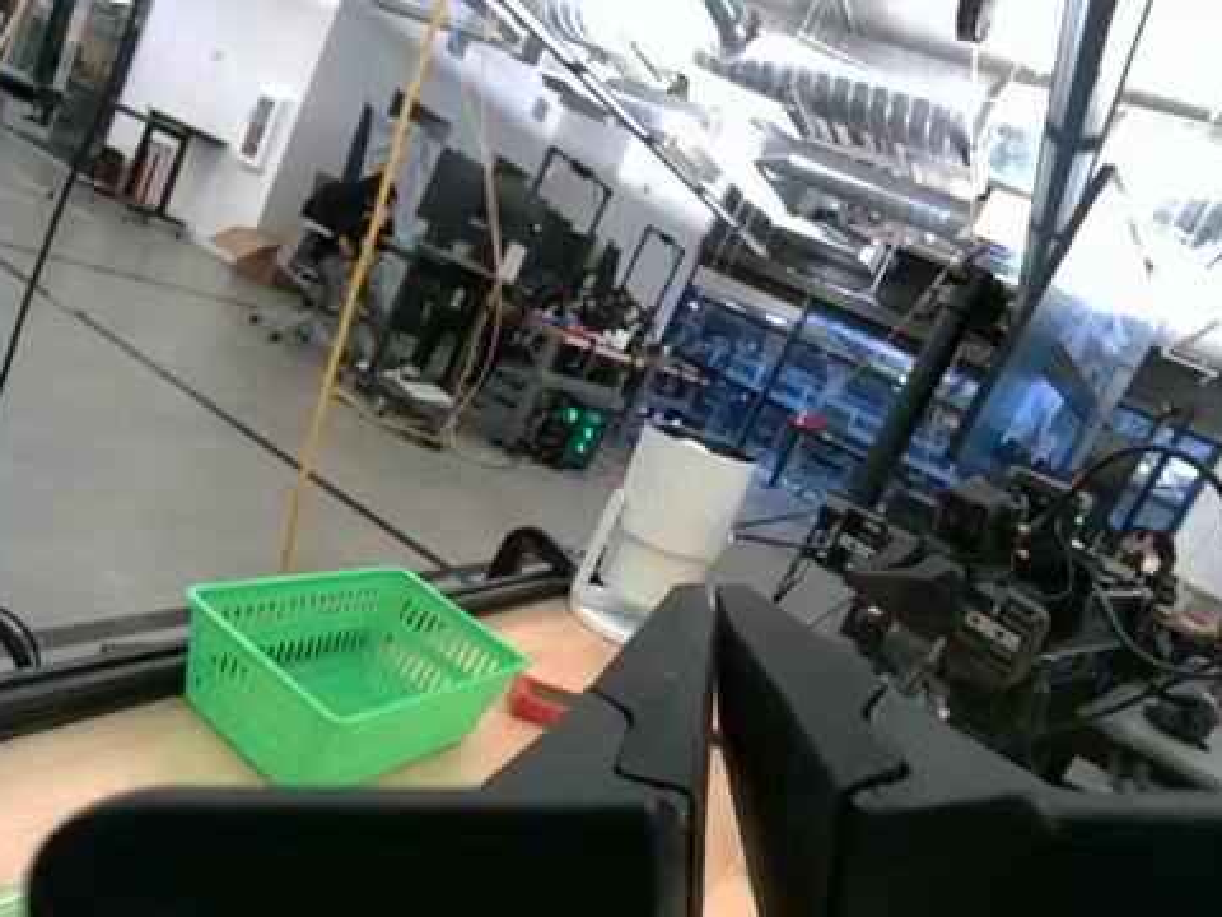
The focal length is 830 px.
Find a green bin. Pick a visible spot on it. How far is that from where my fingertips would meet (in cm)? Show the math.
Where the fingertips would meet: pixel (706, 610), depth: about 11.0 cm
Green bin: pixel (350, 673), depth: about 47.4 cm
Forward = object depth - fingertip depth = 47.4 - 11.0 = 36.4 cm
Right of the fingertips: about -17.1 cm
Down from the fingertips: about 10.0 cm
Total distance = sqrt(forward^2 + right^2 + down^2) = sqrt(36.4^2 + (-17.1)^2 + 10.0^2) = 41.4 cm
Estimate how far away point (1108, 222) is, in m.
1.182
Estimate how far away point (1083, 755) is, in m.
0.999
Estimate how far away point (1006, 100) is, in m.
3.609
